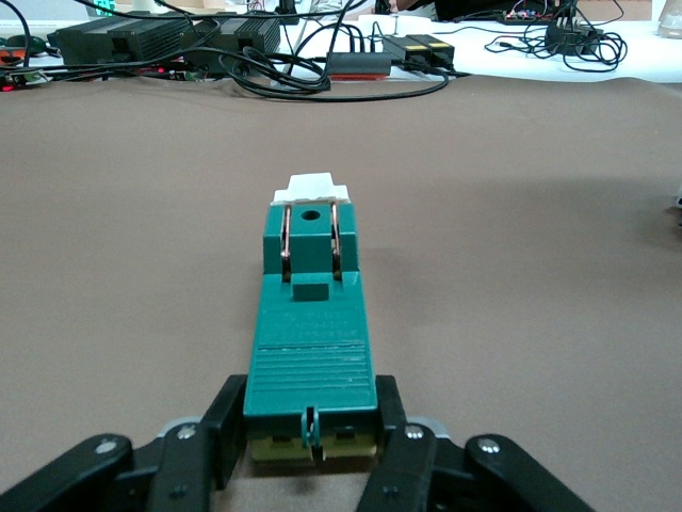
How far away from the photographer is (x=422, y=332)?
0.647 ft

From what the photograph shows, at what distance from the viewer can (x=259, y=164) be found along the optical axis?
349mm

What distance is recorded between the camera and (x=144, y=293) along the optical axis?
0.721 ft

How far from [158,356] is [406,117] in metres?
0.359

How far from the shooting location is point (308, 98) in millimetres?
489

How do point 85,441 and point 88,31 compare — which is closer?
point 85,441

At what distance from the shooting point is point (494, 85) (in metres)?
0.544

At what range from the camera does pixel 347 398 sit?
0.136 metres

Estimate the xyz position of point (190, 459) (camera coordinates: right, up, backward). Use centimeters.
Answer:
(-3.7, -4.8, -9.9)

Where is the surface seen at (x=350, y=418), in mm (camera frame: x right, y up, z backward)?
(2, -51, -134)

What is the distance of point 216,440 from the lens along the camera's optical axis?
0.122 meters

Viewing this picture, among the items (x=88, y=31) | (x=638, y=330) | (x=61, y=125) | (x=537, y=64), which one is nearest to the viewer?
(x=638, y=330)

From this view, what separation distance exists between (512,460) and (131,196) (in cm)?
30.0

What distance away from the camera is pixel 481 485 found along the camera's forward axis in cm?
10.2

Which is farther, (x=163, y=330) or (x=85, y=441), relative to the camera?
(x=163, y=330)

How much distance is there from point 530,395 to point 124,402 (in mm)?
166

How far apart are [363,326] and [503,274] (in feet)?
0.361

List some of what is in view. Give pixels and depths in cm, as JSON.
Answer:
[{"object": "load switch", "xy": [311, 320], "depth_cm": 16.2}]
